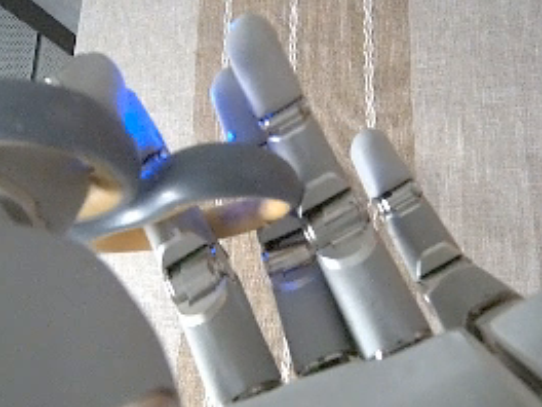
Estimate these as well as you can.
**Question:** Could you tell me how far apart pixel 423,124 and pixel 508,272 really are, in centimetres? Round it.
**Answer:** about 20 centimetres

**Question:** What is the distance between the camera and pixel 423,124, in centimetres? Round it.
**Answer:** about 60 centimetres

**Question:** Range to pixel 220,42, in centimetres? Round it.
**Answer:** about 73 centimetres

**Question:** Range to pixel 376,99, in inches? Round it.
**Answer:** about 25 inches

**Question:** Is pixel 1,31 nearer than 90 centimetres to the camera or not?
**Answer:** no

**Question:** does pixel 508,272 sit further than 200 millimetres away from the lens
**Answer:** yes

